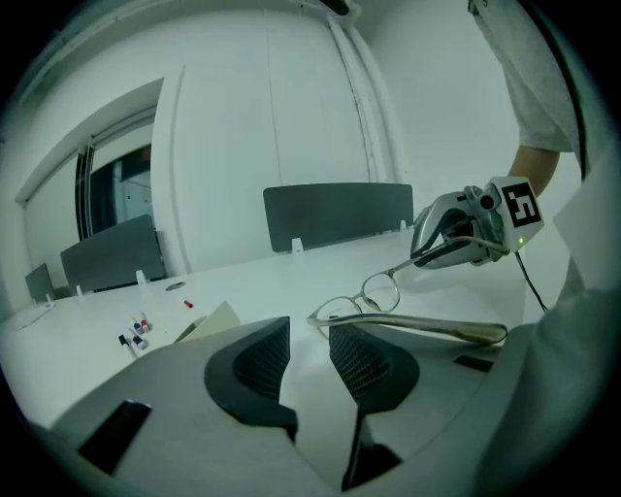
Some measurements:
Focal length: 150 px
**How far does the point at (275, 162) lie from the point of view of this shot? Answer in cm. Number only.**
60.5

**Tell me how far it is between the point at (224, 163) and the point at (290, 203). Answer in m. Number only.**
0.355

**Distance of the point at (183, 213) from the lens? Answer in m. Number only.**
0.500

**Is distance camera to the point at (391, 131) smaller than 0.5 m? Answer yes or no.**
No.

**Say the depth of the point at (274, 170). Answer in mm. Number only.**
609

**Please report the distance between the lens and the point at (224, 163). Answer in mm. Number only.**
530

